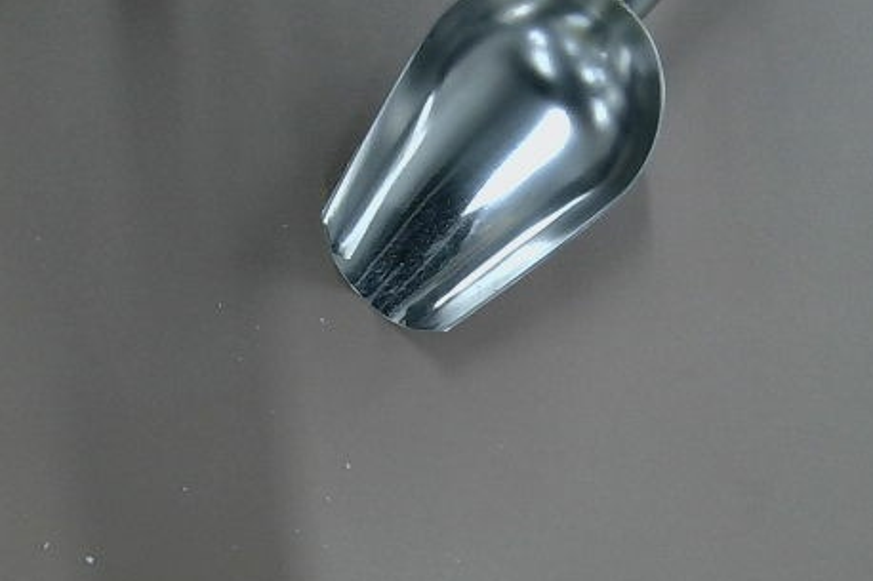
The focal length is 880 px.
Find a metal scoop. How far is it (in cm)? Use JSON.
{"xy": [515, 126], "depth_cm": 34.6}
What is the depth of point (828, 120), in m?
0.368
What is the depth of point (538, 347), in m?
0.373
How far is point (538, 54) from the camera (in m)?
0.344
